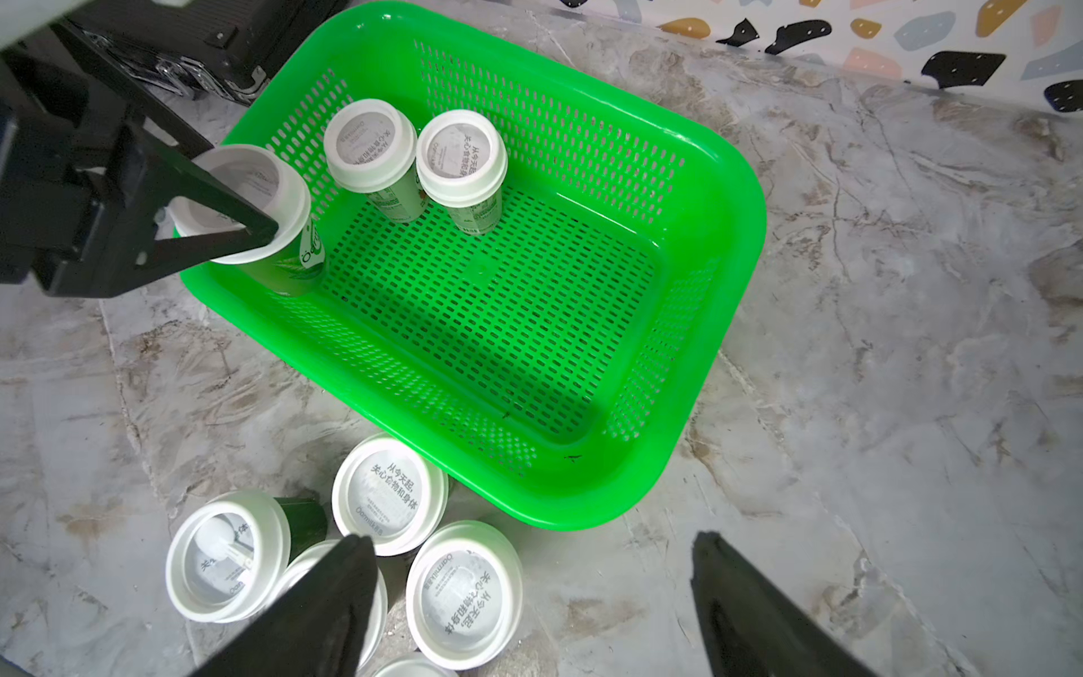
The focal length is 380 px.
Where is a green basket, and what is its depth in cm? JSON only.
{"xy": [524, 346], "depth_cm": 32.8}
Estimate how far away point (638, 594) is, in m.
0.283
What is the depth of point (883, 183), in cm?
34.7
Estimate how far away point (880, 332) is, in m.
0.316
